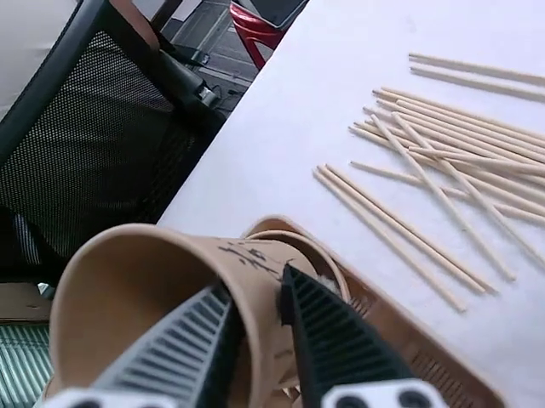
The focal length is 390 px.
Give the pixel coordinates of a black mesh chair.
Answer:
(94, 144)

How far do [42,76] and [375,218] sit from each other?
41.0 centimetres

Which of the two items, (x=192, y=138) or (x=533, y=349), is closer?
(x=533, y=349)

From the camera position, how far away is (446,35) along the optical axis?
34.6 cm

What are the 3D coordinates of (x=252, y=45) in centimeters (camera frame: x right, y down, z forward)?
(-2.2, -30.8, 77.6)

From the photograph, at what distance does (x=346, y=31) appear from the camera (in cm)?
39.3

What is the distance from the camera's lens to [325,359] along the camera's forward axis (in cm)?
8.8

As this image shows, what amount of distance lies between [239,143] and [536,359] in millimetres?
307

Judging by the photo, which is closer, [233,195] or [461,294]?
[461,294]

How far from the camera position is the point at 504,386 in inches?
10.15

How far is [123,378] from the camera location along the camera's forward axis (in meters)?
0.08

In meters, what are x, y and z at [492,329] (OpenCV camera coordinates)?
(0.159, 0.091, 0.271)

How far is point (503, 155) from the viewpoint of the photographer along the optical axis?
0.30 metres

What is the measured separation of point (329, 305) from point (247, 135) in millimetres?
318

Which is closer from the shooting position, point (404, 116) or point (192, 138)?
point (404, 116)

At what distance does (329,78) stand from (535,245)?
0.745 feet

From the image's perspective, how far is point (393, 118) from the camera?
0.34 metres

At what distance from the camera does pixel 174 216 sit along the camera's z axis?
1.363ft

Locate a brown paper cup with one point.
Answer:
(129, 272)
